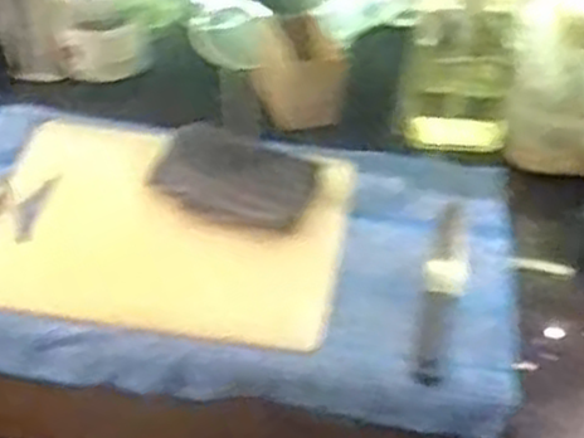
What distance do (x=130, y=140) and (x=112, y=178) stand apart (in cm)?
5.8

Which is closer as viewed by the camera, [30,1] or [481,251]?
[481,251]

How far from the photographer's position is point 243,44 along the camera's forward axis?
1.121 metres

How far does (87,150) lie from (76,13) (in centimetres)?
14.9

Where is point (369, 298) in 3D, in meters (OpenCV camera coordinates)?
(0.075, 0.077, 0.929)

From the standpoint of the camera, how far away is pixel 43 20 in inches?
42.23

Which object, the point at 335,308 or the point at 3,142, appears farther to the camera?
the point at 3,142

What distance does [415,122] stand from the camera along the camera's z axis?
1058 millimetres

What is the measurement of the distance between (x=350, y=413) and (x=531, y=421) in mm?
165

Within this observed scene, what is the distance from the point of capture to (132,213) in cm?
98.1

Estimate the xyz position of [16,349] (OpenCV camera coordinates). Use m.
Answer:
(-0.248, 0.119, 0.905)

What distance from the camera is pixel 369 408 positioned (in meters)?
0.872

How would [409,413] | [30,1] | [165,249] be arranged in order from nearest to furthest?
1. [409,413]
2. [165,249]
3. [30,1]

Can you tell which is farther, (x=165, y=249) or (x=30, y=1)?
(x=30, y=1)

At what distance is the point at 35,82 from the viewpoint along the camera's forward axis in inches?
44.23

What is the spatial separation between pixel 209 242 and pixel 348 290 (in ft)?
0.475

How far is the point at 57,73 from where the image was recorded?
3.645 feet

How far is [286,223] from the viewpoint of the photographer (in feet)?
3.195

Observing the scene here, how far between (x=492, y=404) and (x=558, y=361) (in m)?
0.077

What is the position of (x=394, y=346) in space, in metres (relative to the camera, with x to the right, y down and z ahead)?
(0.095, 0.118, 0.886)

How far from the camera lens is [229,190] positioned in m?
0.987

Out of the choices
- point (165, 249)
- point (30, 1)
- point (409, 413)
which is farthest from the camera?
point (30, 1)

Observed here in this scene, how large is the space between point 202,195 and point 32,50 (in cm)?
27.9
